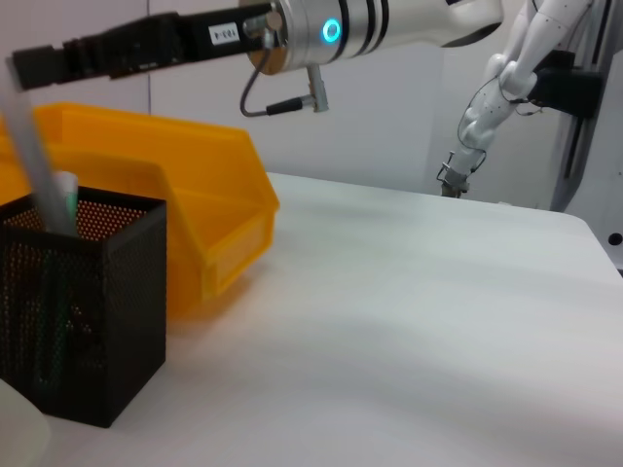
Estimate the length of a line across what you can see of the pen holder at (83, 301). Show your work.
Physical span ~ 13.5 cm
Edge pixels: (83, 187), (83, 422)
Apparent span = 422 - 187 = 235 px
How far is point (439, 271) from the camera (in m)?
0.553
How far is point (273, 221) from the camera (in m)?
0.502
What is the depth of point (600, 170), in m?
1.910
